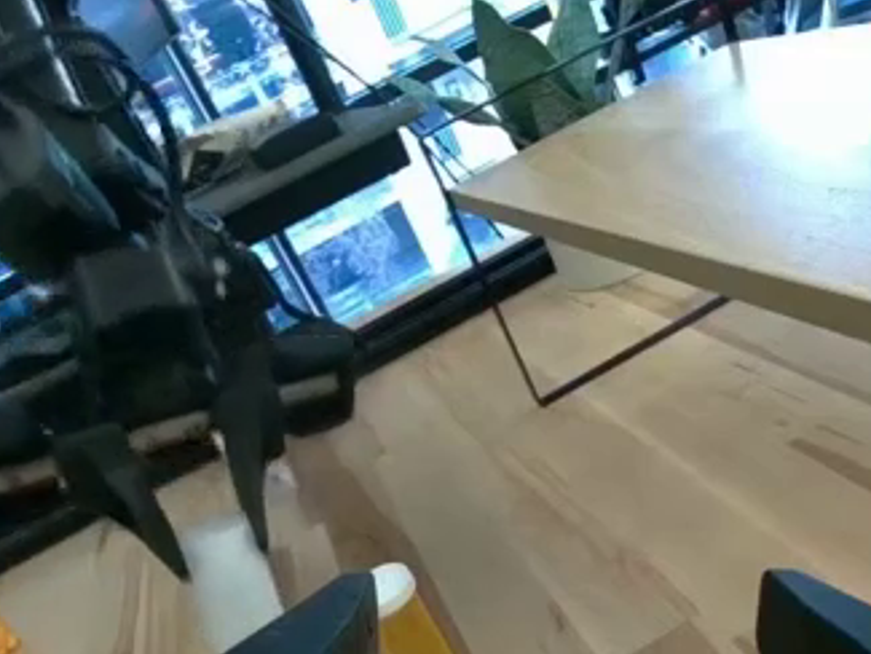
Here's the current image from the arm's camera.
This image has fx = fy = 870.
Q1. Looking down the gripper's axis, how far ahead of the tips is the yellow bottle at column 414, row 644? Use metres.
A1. approx. 0.198 metres

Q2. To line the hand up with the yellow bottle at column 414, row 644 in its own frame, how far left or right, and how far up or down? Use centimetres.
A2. left 4.5 centimetres / down 13.3 centimetres

